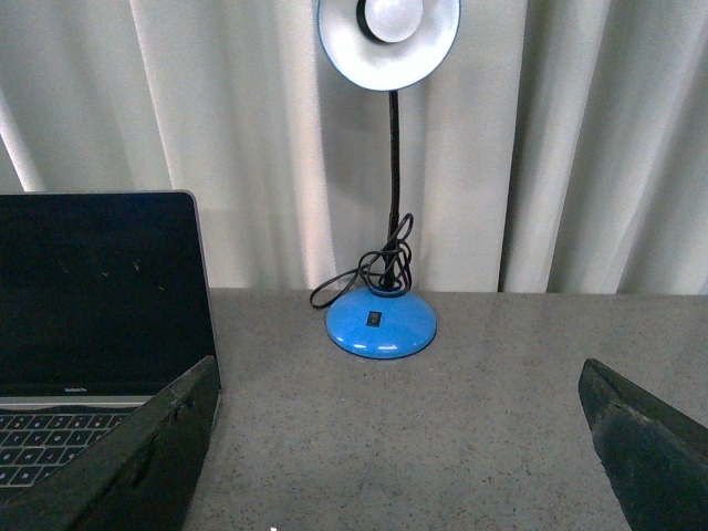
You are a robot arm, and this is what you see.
Along the viewing direction, how far away is pixel (616, 191)?
(1) 32.5 centimetres
(2) 56.1 centimetres
(3) 96.6 centimetres
(2)
For this image, determine the depth of the blue desk lamp located at (382, 321).
(1) 52.5 centimetres
(2) 74.6 centimetres
(1)
Give the 3D distance separating pixel (212, 18) and the blue desk lamp located at (382, 321).
(1) 11.1 centimetres
(2) 38.7 centimetres
(3) 72.1 centimetres
(4) 20.7 centimetres
(2)
Range to pixel (54, 55)?
(1) 51.2 centimetres
(2) 26.1 centimetres
(1)
So how far away from us is pixel (353, 343) in this picture?
(1) 51.4 centimetres
(2) 23.9 centimetres
(1)
From this vantage point, how far off is pixel (212, 18)?
(1) 96.0 centimetres
(2) 47.5 centimetres
(2)
